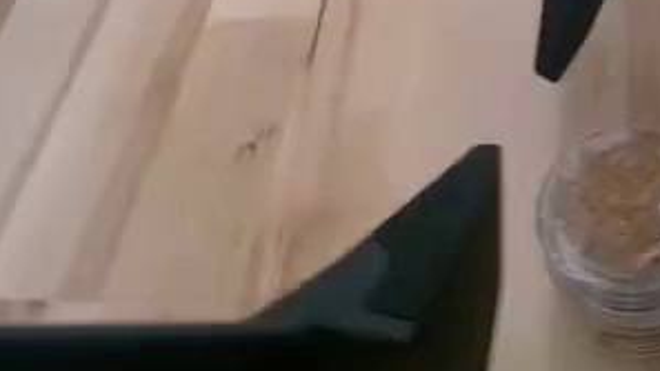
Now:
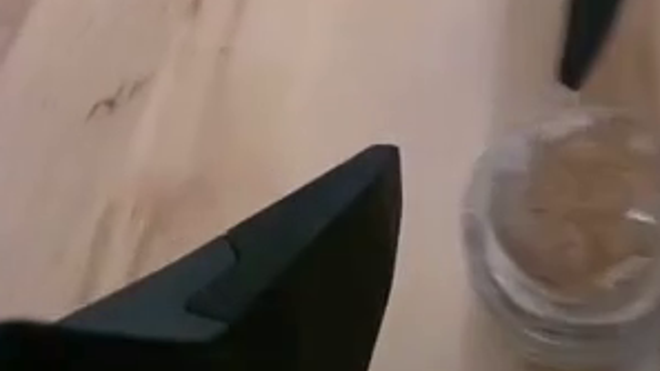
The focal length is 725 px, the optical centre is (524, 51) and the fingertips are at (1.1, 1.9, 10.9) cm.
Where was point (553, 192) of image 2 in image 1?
[603, 194]
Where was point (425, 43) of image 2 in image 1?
[499, 77]
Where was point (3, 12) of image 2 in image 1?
[161, 80]
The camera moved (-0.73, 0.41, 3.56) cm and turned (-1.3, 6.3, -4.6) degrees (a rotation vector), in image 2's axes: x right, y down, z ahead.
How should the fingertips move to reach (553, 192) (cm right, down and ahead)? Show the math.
In image 1: (603, 194)
Lens distortion: small
Without the rotation = (603, 194) rotated by (1.3, -6.3, 4.6) degrees = (512, 179)
Parallax in x = 512 - 553 = -41 px
Pixels from centre = 512 - 524 = -12 px
Depth = (focal length × move right - pixels from centre × move ahead) / parallax = (725 × (-0.73) - (-12) × 3.56) / (-41) = (-529.25 - (-42.72)) / (-41) = -486.53 / (-41) = 11.9 cm
Right of the camera = (x - centre x) × depth / focal length = (553 - 524) × 11.9 / 725 = 0.5 cm
Down from the camera = (y - centre y) × depth / focal length = (192 - 51) × 11.9 / 725 = 2.3 cm
Offset = (right, down, depth) - fingertips = (0.5, 2.3, 11.9) - (1.1, 1.9, 10.9) = (-0.6, 0.4, 1.0) cm
Between the fingers? maybe
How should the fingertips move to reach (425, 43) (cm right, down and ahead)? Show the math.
In image 1: (499, 77)
Lens distortion: small, but the shift is too small to rely on once the turn is undone
Depth by eye ≈ 19.7 cm
Right of the camera = (x - centre x) × depth / focal length = (425 - 524) × 19.7 / 725 = -2.7 cm
Down from the camera = (y - centre y) × depth / focal length = (43 - 51) × 19.7 / 725 = -0.2 cm
Offset = (right, down, depth) - fingertips = (-2.7, -0.2, 19.7) - (1.1, 1.9, 10.9) = (-3.8, -2.1, 8.8) cm
Between the fingers? no
